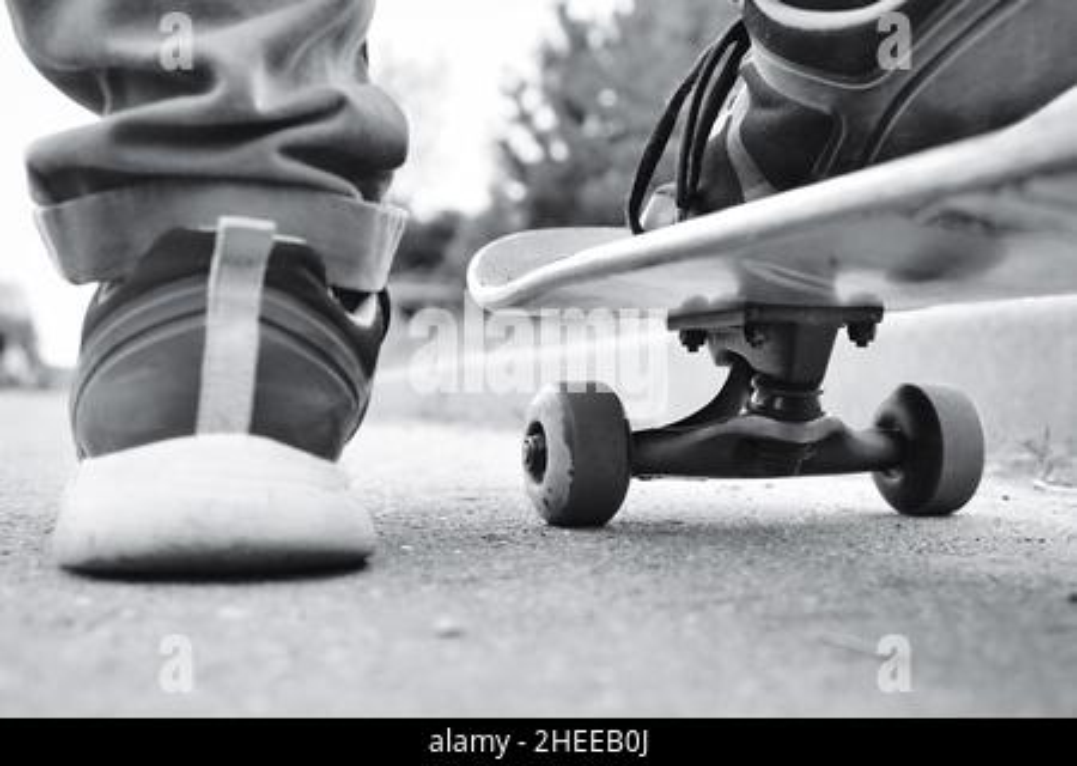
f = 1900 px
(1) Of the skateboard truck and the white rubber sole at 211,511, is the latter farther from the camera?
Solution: no
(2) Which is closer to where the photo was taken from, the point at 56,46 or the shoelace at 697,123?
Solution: point at 56,46
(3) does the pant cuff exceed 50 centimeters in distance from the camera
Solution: yes
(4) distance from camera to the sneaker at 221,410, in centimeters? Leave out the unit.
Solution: 65.4
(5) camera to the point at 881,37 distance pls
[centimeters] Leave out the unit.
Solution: 69.1
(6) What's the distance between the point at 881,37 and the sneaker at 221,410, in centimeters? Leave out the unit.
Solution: 27.3
